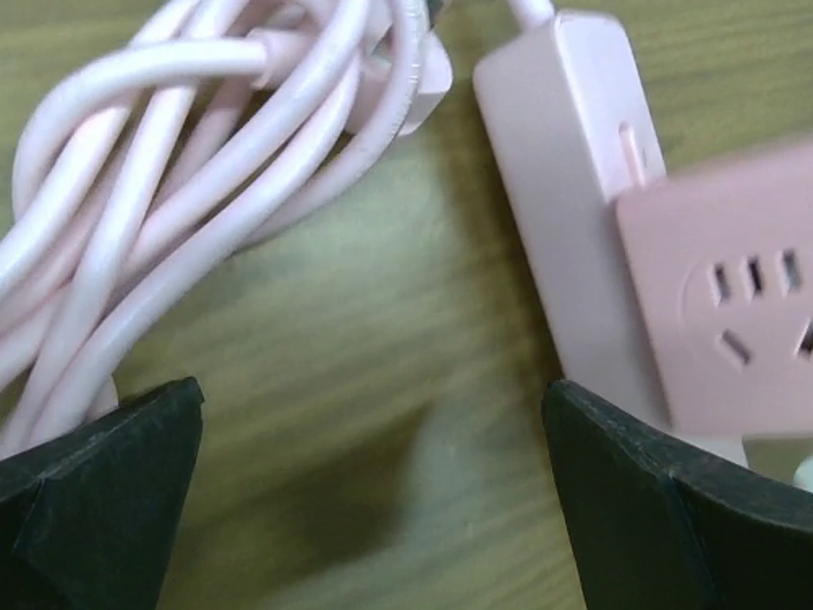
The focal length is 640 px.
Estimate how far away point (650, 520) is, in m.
0.091
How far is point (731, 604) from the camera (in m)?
0.070
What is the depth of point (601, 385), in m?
0.164
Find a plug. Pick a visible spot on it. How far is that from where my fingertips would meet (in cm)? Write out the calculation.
Where the fingertips would meet: pixel (371, 393), depth ≈ 14.9 cm
Plug: pixel (768, 254), depth ≈ 12.8 cm
Forward = object depth − fingertip depth = 12.8 − 14.9 = -2.1 cm
Right of the fingertips ≈ 8.2 cm
Down from the fingertips ≈ -3.0 cm
Total distance = √(forward² + right² + down²) = √((-2.1)² + 8.2² + (-3.0)²) = 9.0 cm
